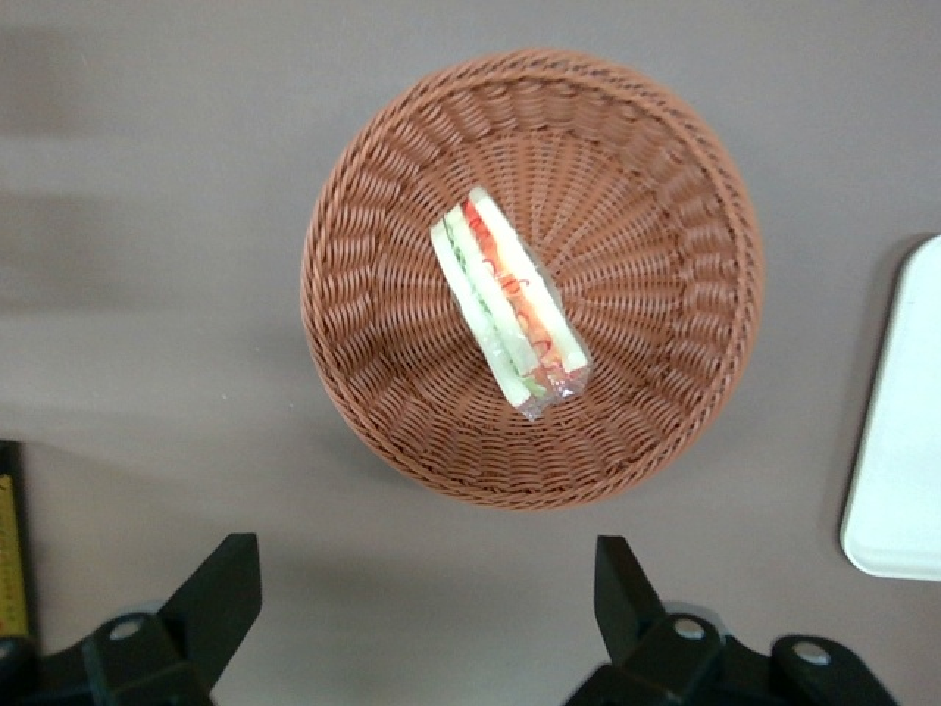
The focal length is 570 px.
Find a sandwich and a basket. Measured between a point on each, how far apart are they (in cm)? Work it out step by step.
Sandwich: at (507, 315), depth: about 31.8 cm
Basket: at (662, 193), depth: about 38.0 cm
Difference in the image plane: about 13.8 cm
Depth difference = 38.0 - 31.8 = 6.2 cm
Total distance = sqrt(difference in the image plane^2 + depth difference^2) = sqrt(13.8^2 + 6.2^2) = 15.1 cm
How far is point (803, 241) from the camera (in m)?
0.40
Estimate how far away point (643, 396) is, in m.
0.41
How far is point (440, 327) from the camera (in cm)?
41.4
